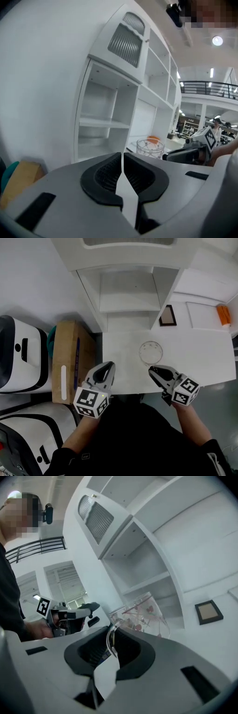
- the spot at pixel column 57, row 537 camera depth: 148.2 centimetres
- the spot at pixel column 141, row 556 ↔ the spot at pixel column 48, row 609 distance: 58.9 centimetres
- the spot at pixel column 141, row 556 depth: 46.6 centimetres
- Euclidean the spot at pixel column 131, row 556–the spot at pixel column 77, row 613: 52.8 centimetres
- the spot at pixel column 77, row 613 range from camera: 19.3 centimetres
